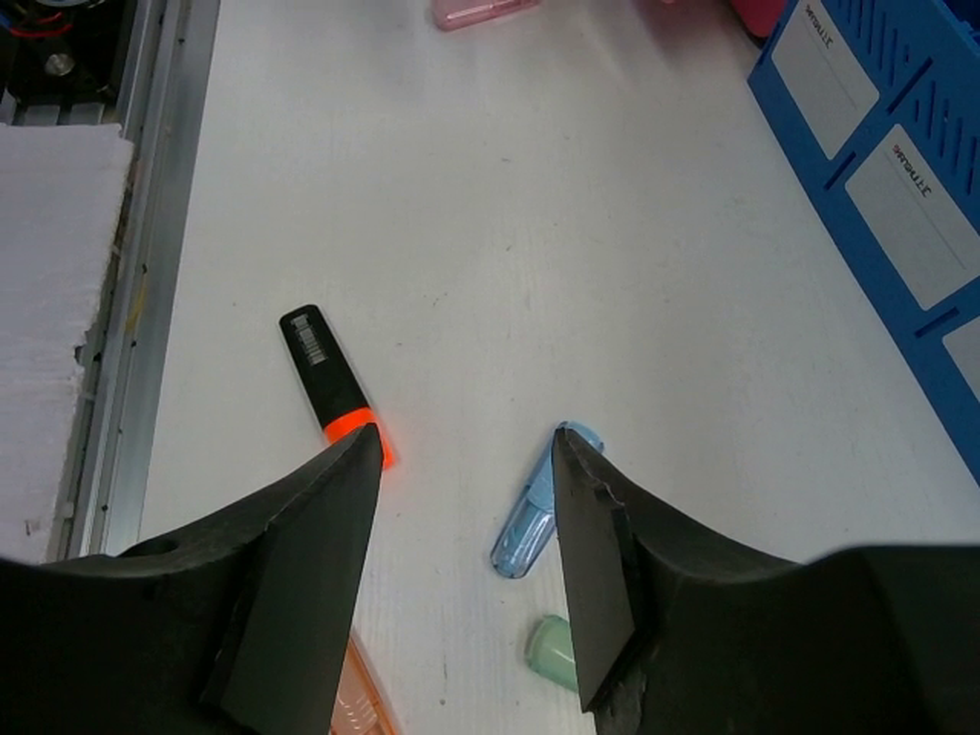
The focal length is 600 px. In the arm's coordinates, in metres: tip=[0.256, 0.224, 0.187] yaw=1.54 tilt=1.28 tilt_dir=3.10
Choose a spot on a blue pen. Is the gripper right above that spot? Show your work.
Blue pen: pixel (525, 535)
Going straight down, the gripper lands at: (465, 536)
Offset right in the picture ≈ 0.029 m
Offset up in the picture ≈ -0.001 m
Picture right, in the arm's axes = (cos(yaw), sin(yaw)) = (cos(1.54), sin(1.54)) = (0.031, 1.000)
Picture up, in the arm's axes = (-sin(yaw), cos(yaw)) = (-1.000, 0.031)
Move = offset right × picture right + offset up × picture up = 0.029 × (0.031, 1.000) + (-0.001) × (-1.000, 0.031) = (0.002, 0.029) m
New position = tip + move = (0.256, 0.224) + (0.002, 0.029) = (0.258, 0.253) m
Length of the move = √(0.002² + 0.029²) = 0.029 m
Lined up (within 0.02 m)? 0.029 ≥ 0.02, so no
